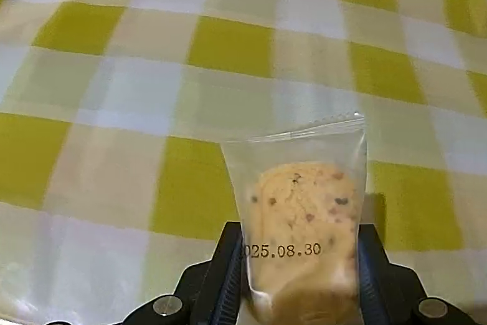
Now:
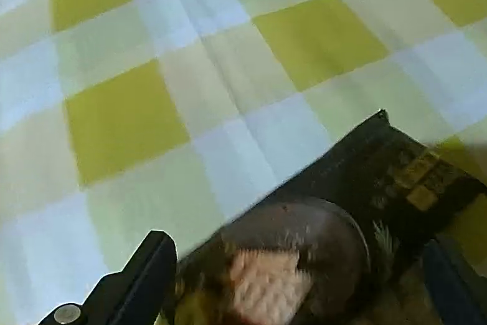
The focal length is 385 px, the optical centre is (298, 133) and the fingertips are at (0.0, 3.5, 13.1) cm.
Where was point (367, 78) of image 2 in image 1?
[439, 265]
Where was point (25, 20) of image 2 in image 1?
[164, 29]
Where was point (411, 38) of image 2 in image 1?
out of view
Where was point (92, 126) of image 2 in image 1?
[184, 180]
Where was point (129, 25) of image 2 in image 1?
[258, 102]
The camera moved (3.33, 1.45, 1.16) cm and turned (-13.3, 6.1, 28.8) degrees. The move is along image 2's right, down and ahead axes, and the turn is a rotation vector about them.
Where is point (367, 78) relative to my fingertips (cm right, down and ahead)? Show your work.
Same point in image 1: (439, 265)
Lens distortion: too large to triangulate
Depth by eye: about 19.0 cm
Right of the camera = (x - centre x) * depth / focal length = (367 - 298) * 19.0 / 385 = 3.4 cm
Down from the camera = (y - centre y) * depth / focal length = (78 - 133) * 19.0 / 385 = -2.7 cm
From the fingertips = (right, down, depth) - fingertips = (3.4, -2.7, 19.0) - (0.0, 3.5, 13.1) = (3.4, -6.2, 5.9) cm
Is that point where the fingertips would close? no
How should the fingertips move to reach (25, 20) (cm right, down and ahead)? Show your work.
Same point in image 1: (164, 29)
Lens distortion: too large to triangulate
Depth by eye: about 20.3 cm
Right of the camera: about -18.3 cm
Down from the camera: about -7.6 cm
From the fingertips = (right, down, depth) - fingertips = (-18.3, -7.6, 20.3) - (0.0, 3.5, 13.1) = (-18.3, -11.1, 7.2) cm
Is that point where the fingertips would close? no
